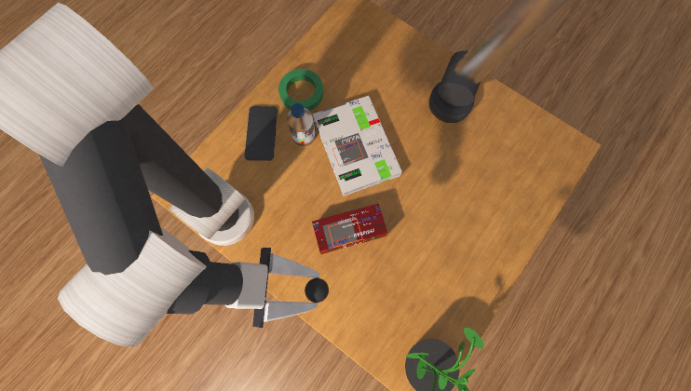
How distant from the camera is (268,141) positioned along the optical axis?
1.008 meters

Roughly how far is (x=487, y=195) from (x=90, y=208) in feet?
2.734

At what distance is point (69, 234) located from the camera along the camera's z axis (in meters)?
1.908

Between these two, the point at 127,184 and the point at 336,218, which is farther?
the point at 336,218

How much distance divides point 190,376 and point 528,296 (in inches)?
60.70

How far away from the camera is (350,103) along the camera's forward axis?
3.338 feet

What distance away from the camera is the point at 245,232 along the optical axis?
92.4 centimetres

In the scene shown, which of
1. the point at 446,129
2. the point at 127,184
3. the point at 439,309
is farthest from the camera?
the point at 446,129

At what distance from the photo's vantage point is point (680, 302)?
1797 millimetres

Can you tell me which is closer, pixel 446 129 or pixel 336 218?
pixel 336 218

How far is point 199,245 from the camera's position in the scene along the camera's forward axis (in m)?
1.888

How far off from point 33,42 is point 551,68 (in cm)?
235.7

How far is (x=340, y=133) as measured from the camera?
0.994 metres

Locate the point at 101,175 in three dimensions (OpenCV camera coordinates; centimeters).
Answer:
(-23.0, -1.9, 38.1)

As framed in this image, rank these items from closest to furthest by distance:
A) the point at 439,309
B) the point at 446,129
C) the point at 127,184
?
1. the point at 127,184
2. the point at 439,309
3. the point at 446,129

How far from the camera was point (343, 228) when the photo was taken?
2.962ft

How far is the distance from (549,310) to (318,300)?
5.082ft

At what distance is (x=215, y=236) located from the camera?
91.1 centimetres

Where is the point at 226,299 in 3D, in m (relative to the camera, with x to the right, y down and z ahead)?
(-0.153, 0.134, 0.519)

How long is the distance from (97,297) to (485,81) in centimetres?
99.6

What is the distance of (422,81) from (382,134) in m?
0.204

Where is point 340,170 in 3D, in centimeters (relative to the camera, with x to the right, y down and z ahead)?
(-1.2, -6.0, 96.5)

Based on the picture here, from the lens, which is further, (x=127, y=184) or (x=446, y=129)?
(x=446, y=129)
